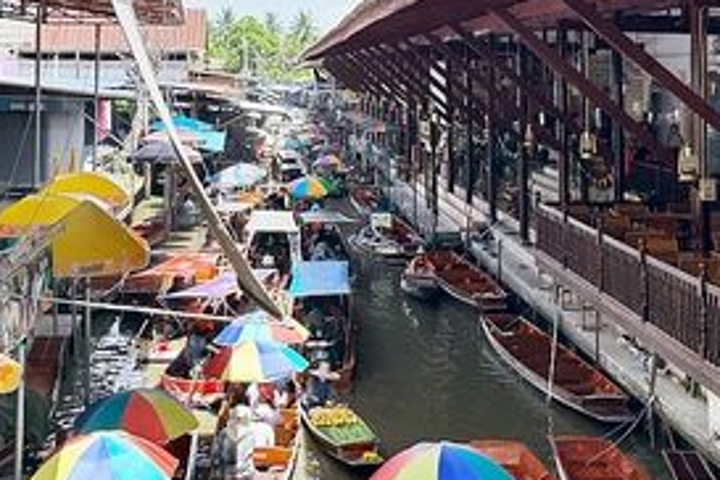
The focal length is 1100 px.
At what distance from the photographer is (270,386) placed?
15.7 meters

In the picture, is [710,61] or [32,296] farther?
[710,61]

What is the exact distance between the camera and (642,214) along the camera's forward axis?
1671 cm

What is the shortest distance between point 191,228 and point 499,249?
406 inches

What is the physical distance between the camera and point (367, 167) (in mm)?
53295

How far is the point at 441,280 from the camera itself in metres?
24.3

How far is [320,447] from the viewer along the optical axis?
14.9 m

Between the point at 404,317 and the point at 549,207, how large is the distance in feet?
23.9

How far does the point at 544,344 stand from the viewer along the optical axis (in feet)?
62.6

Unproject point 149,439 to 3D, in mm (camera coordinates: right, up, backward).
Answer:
(-2228, -2102, -11406)

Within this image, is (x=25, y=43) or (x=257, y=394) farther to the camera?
(x=25, y=43)

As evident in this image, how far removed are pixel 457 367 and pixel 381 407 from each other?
2.82m

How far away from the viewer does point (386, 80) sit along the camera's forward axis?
39.1m

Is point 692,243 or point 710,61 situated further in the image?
point 710,61

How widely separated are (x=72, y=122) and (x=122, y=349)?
37.1ft

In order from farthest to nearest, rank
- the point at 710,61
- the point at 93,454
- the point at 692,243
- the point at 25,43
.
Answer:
the point at 25,43, the point at 710,61, the point at 692,243, the point at 93,454

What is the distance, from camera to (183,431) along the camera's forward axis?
11730 mm

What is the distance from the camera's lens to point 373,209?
1557 inches

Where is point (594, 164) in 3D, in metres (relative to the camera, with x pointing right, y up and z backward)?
(4.94, 1.59, -23.75)

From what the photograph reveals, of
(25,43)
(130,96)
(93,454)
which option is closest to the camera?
(93,454)

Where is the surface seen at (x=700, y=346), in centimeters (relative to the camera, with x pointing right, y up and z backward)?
(333, -105, -1109)

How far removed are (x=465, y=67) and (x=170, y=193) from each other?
10338 millimetres

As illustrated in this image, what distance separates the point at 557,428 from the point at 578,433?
18.3 inches
